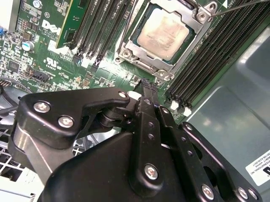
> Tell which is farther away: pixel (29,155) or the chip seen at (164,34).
The chip seen at (164,34).
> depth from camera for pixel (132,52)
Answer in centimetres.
Approximately 18.0 centimetres.
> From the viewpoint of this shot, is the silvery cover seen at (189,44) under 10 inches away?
Yes.
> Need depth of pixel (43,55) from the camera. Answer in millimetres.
Approximately 187 millimetres.
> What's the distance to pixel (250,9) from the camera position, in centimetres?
Approximately 16.3 centimetres.
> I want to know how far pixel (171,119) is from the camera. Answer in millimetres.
Approximately 124 millimetres.
